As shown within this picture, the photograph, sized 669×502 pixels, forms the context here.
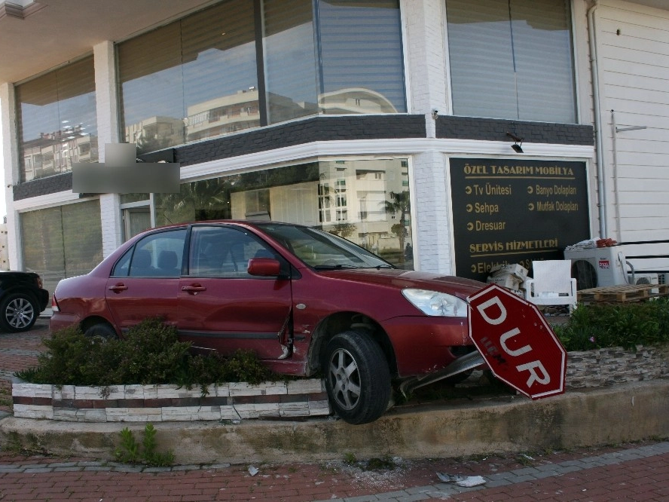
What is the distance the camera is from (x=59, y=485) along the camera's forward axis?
4366mm

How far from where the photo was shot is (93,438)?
4870 mm

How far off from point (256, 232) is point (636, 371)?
3650 millimetres

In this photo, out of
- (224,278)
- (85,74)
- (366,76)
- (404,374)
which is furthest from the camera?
(85,74)

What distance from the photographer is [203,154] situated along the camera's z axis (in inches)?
464

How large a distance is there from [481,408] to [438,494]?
3.18 feet

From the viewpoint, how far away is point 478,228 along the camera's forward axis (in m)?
10.5

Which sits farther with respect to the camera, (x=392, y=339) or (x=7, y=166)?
(x=7, y=166)

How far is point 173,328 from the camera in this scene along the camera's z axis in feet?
17.6

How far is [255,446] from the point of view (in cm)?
475

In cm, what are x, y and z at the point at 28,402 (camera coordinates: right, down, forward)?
(-255, 126, 531)

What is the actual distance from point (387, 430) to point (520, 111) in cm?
801

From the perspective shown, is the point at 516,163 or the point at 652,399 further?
the point at 516,163

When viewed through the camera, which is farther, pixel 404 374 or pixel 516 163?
pixel 516 163

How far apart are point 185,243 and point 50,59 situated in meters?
10.8

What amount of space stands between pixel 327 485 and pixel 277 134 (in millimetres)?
7171

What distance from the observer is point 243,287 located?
516cm

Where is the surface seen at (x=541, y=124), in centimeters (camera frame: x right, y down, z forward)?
(362, -221, 1121)

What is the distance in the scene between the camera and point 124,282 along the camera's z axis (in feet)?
19.5

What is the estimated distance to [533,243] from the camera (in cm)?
1110

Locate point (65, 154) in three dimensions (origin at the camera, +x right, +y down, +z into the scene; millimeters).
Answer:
(-6264, -2234, 14799)

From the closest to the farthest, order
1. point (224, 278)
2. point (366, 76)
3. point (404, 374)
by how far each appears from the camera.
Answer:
1. point (404, 374)
2. point (224, 278)
3. point (366, 76)

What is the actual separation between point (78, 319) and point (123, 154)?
7.86 m
